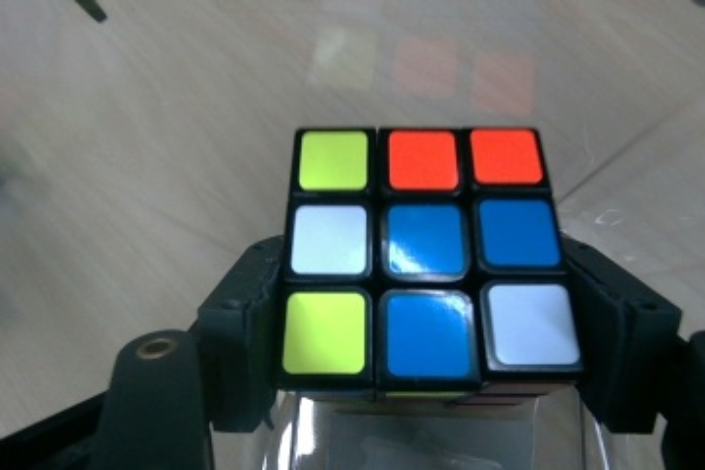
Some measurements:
[request] What's the depth to the scrambled puzzle cube?
[reply] About 8.2 cm.
[request] Tell me the width of the scrambled puzzle cube in the real world.
[reply] About 5.4 cm.
